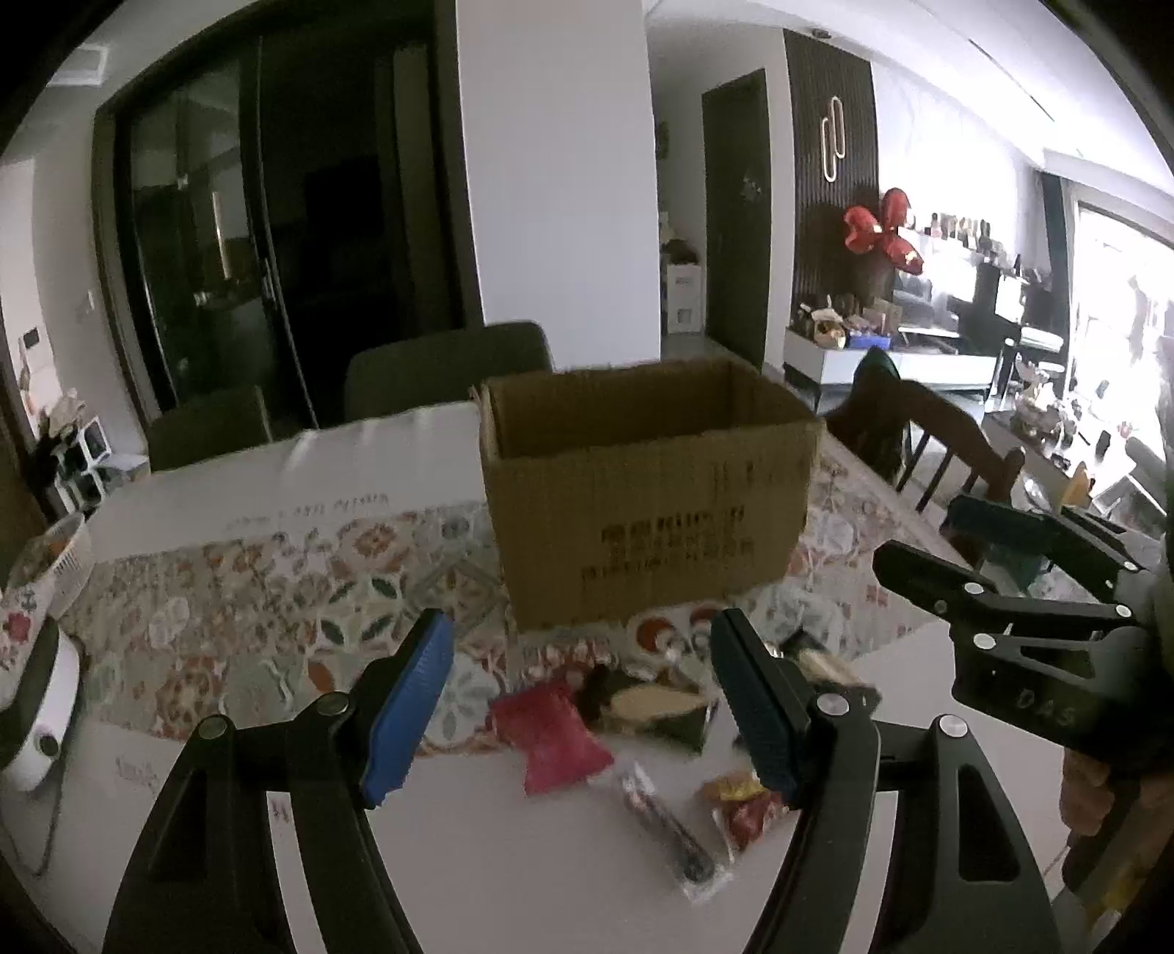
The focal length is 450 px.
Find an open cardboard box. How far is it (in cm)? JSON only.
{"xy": [646, 492], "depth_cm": 27.2}
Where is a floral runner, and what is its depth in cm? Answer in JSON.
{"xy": [279, 602], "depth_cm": 36.7}
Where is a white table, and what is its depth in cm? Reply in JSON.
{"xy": [478, 845], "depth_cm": 20.2}
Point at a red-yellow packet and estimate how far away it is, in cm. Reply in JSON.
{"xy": [742, 800], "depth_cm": 20.1}
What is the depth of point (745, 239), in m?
2.55
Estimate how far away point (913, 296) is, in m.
2.16
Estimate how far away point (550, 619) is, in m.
0.33
